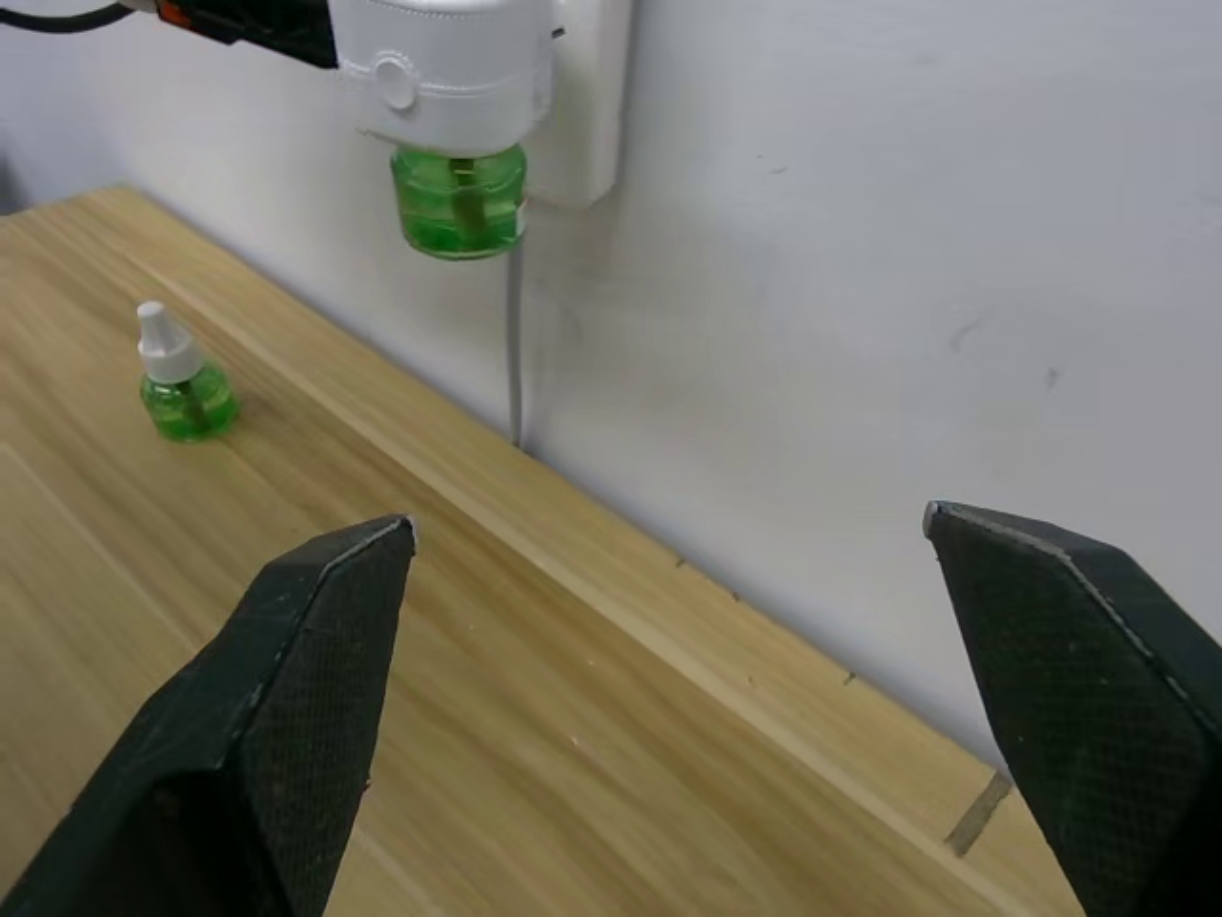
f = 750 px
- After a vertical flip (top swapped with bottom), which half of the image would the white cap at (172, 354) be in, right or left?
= left
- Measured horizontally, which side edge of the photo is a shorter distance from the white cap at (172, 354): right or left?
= left
